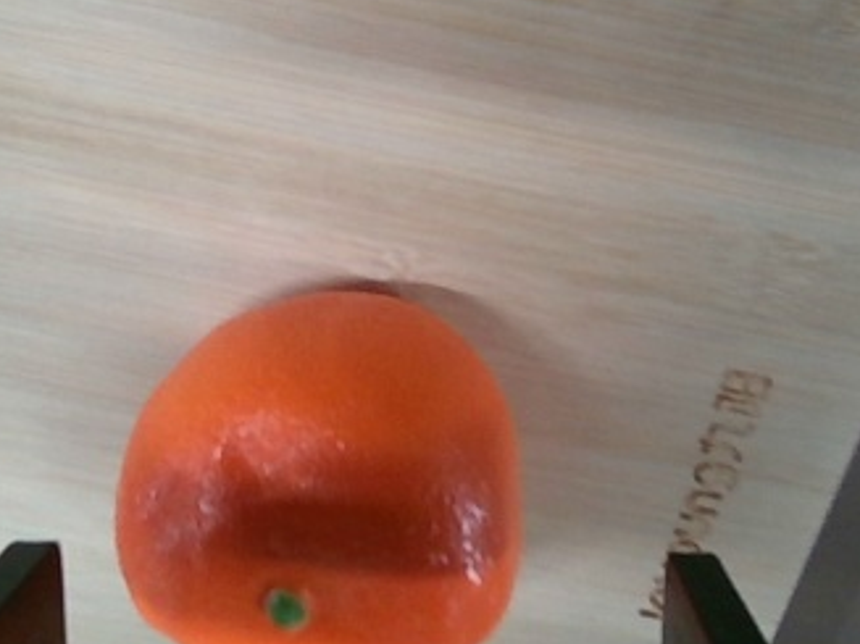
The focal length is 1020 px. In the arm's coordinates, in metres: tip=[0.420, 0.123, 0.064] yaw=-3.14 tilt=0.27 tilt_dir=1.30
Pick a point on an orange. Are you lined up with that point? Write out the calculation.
Orange: pixel (319, 492)
Going straight down, the gripper lands at: (368, 587)
Gap right in the image ≈ -0.008 m
Gap up in the image ≈ 0.016 m
Image right, in the arm's axes = (cos(yaw), sin(yaw)) = (cos(-3.14), sin(-3.14)) = (-1.000, -0.002)
Image up, in the arm's axes = (-sin(yaw), cos(yaw)) = (0.002, -1.000)
Move = gap right × image right + gap up × image up = -0.008 × (-1.000, -0.002) + 0.016 × (0.002, -1.000) = (0.008, -0.016) m
New position = tip + move = (0.420, 0.123) + (0.008, -0.016) = (0.428, 0.107) m
Distance to move = √(0.008² + (-0.016)²) = 0.018 m
Lined up (within 0.02 m)? 0.018 < 0.02, so yes
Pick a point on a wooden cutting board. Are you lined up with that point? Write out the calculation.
Wooden cutting board: pixel (27, 77)
Going straight down, the gripper lands at: (368, 587)
Gap right in the image ≈ -0.069 m
Gap up in the image ≈ 0.075 m
Image right, in the arm's axes = (cos(yaw), sin(yaw)) = (cos(-3.14), sin(-3.14)) = (-1.000, -0.002)
Image up, in the arm's axes = (-sin(yaw), cos(yaw)) = (0.002, -1.000)
Move = gap right × image right + gap up × image up = -0.069 × (-1.000, -0.002) + 0.075 × (0.002, -1.000) = (0.069, -0.075) m
New position = tip + move = (0.420, 0.123) + (0.069, -0.075) = (0.489, 0.048) m
Distance to move = √(0.069² + (-0.075)²) = 0.102 m
Lined up (within 0.02 m)? 0.102 ≥ 0.02, so no
